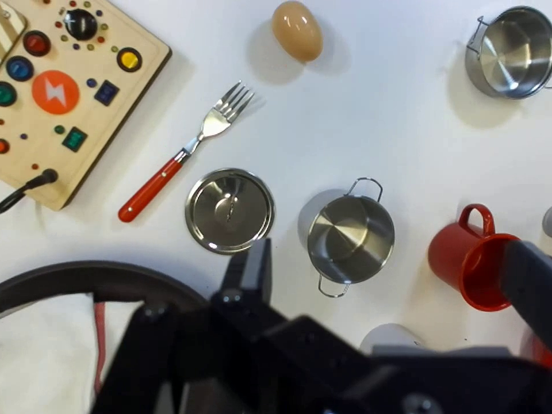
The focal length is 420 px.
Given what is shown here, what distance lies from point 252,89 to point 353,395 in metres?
0.421

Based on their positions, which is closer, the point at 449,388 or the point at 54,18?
the point at 449,388

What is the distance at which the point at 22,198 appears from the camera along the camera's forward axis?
0.453 metres

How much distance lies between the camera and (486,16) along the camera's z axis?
0.478 metres

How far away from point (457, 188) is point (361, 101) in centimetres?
16.5

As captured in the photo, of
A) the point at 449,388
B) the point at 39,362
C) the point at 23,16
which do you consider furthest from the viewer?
the point at 39,362

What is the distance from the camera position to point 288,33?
1.376 ft

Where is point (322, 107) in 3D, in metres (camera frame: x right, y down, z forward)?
(0.052, -0.112, 0.473)

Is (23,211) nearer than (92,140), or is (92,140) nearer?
(92,140)

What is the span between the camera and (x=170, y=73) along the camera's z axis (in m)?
0.450

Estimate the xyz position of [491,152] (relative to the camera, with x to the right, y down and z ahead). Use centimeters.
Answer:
(26.9, -6.9, 50.9)

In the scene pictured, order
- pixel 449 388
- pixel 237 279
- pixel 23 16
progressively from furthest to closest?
1. pixel 23 16
2. pixel 237 279
3. pixel 449 388

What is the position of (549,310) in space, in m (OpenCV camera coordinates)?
(0.085, 0.032, 0.126)

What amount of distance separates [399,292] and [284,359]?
0.470 m

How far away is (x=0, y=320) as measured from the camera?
1.430 feet

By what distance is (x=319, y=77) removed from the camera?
46.8cm

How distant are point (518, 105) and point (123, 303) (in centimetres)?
51.8

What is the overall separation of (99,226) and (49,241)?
52 millimetres

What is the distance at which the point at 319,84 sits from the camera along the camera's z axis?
1.537 feet

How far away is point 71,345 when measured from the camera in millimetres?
443

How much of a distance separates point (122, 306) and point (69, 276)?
0.202 feet

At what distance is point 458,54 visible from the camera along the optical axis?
0.482m
